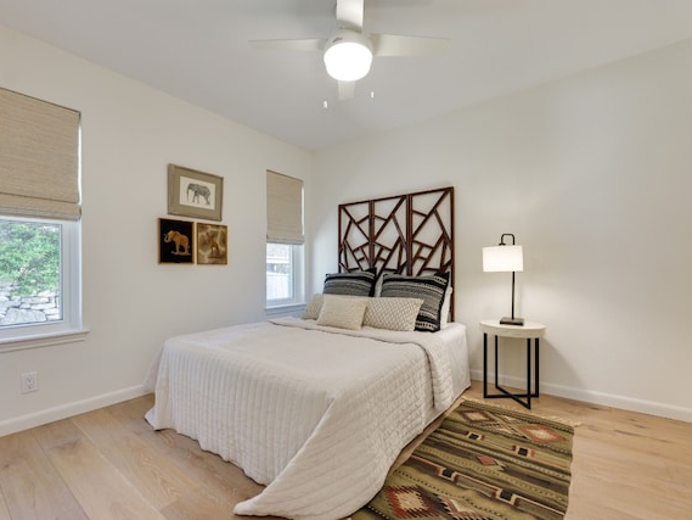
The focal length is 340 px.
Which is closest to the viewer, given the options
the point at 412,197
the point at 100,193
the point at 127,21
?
the point at 127,21

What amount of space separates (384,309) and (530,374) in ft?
4.31

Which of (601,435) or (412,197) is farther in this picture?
(412,197)

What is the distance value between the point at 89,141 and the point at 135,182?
1.28ft

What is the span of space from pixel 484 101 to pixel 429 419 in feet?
8.91

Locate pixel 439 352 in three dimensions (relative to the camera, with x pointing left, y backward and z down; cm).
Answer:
(-63, -230, 63)

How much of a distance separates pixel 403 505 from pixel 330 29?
264 centimetres

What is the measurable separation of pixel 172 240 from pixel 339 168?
208cm

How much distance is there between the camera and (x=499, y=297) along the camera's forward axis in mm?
2988

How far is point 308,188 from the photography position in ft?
14.0

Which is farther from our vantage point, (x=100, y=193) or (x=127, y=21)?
(x=100, y=193)

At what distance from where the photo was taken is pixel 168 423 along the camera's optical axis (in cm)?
209

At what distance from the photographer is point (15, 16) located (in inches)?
76.8

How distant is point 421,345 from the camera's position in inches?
87.9

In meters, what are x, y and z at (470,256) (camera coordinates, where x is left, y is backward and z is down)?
(-1.14, -3.15, -0.03)

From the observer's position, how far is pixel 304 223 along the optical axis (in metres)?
4.24

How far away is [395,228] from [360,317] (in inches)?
46.3

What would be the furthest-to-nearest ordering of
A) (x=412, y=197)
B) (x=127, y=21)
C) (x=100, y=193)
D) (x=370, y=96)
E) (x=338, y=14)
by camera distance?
1. (x=412, y=197)
2. (x=370, y=96)
3. (x=100, y=193)
4. (x=127, y=21)
5. (x=338, y=14)

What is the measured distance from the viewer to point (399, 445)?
180 cm

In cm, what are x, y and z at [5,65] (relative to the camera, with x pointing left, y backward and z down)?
(212, -202, -121)

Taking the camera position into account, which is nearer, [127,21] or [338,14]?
[338,14]

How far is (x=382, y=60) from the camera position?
2.43 m

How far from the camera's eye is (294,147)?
410 cm
